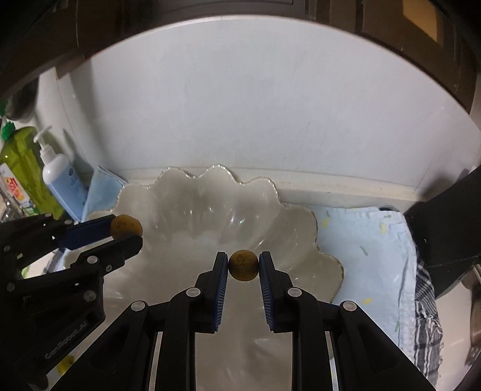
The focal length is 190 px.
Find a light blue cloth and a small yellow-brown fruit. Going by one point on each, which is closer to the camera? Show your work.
Light blue cloth: at (371, 241), depth ≈ 21.1 cm
Small yellow-brown fruit: at (243, 262), depth ≈ 11.7 cm
Comparison: 11.7 < 21.1
Closer to the camera: small yellow-brown fruit
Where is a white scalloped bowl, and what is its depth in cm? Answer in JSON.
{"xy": [191, 217], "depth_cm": 23.0}
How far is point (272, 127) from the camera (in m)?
0.191
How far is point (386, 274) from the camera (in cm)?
18.2
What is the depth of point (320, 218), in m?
0.246
